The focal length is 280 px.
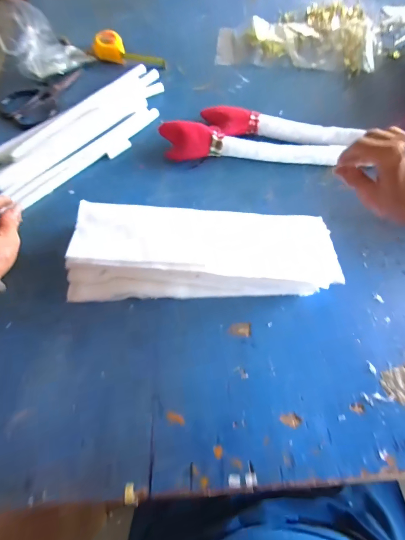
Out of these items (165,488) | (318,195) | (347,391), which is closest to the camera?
(165,488)

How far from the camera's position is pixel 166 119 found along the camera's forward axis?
554mm

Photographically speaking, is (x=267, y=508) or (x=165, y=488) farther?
(x=267, y=508)

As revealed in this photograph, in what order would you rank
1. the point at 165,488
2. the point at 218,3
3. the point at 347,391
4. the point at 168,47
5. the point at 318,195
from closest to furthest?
the point at 165,488, the point at 347,391, the point at 318,195, the point at 168,47, the point at 218,3

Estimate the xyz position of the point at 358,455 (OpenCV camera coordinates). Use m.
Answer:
(0.179, 0.213, 0.326)

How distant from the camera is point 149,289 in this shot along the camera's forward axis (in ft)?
1.290

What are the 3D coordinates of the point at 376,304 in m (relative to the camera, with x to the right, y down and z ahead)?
(0.249, 0.050, 0.406)

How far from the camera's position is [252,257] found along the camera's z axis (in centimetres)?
38.6

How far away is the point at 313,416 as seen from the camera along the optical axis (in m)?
0.345

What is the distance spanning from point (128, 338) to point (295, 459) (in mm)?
248

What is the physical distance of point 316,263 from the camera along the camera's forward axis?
37.7 centimetres

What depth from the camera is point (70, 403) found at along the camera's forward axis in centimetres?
34.9

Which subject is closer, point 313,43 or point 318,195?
point 318,195

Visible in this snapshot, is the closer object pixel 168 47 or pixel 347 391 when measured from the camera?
pixel 347 391

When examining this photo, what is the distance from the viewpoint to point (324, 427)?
0.340 meters

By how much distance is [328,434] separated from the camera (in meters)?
0.337

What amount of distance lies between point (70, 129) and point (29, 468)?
1.708 ft

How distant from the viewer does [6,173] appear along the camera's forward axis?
0.470 m

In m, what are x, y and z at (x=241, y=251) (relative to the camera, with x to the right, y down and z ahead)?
(0.053, -0.025, 0.388)

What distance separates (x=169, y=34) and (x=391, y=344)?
2.533ft

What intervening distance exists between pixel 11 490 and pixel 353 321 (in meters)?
0.460

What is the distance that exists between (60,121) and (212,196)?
314 millimetres

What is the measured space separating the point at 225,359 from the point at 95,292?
0.662ft
